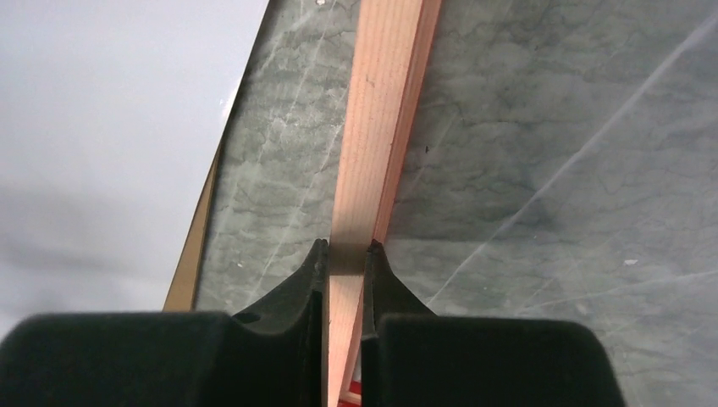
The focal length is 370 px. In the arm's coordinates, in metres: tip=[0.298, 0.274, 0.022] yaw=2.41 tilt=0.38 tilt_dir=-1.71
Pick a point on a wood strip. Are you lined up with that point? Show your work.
Wood strip: pixel (397, 21)
Where the gripper would land: (358, 231)
Gap right in the picture ~ 0.016 m
Gap up in the picture ~ 0.084 m
Picture right, in the arm's axes = (cos(yaw), sin(yaw)) = (cos(2.41), sin(2.41)) = (-0.744, 0.668)
Picture up, in the arm's axes = (-sin(yaw), cos(yaw)) = (-0.668, -0.744)
Move = gap right * picture right + gap up * picture up = 0.016 * (-0.744, 0.668) + 0.084 * (-0.668, -0.744) = (-0.068, -0.052) m
Goal = tip + move = (0.298, 0.274) + (-0.068, -0.052) = (0.230, 0.222) m
Distance to move = sqrt((-0.068)**2 + (-0.052)**2) = 0.086 m
Lined up (within 0.02 m)? 0.086 >= 0.02, so no
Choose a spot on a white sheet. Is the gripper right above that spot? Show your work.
White sheet: pixel (120, 69)
Where the gripper would land: (358, 231)
Gap right in the picture ~ -0.089 m
Gap up in the picture ~ 0.065 m
Picture right, in the arm's axes = (cos(yaw), sin(yaw)) = (cos(2.41), sin(2.41)) = (-0.744, 0.668)
Picture up, in the arm's axes = (-sin(yaw), cos(yaw)) = (-0.668, -0.744)
Move = gap right * picture right + gap up * picture up = -0.089 * (-0.744, 0.668) + 0.065 * (-0.668, -0.744) = (0.023, -0.108) m
Goal = tip + move = (0.298, 0.274) + (0.023, -0.108) = (0.321, 0.166) m
Distance to move = sqrt(0.023**2 + (-0.108)**2) = 0.110 m
Lined up (within 0.02 m)? 0.110 >= 0.02, so no
